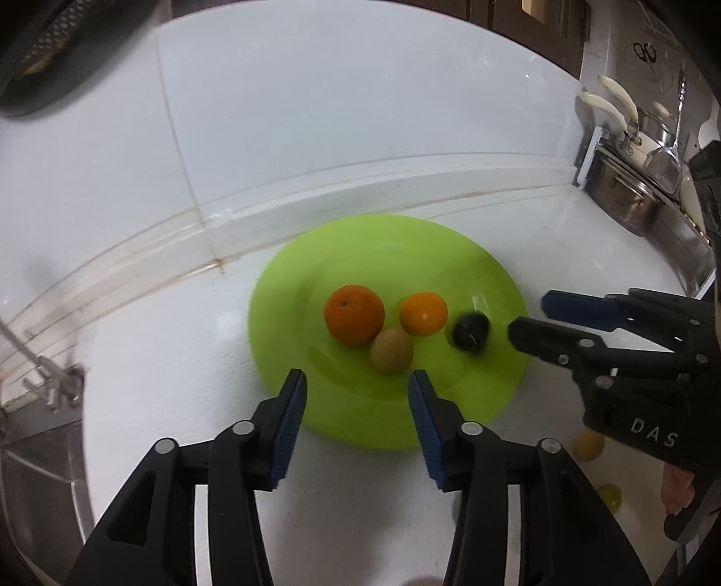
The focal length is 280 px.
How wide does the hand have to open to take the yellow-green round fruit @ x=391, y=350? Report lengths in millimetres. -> 27
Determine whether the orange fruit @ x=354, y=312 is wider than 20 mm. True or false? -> true
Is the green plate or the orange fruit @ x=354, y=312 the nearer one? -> orange fruit
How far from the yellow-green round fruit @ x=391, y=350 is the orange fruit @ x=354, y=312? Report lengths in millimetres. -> 34
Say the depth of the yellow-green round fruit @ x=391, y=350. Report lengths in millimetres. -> 170
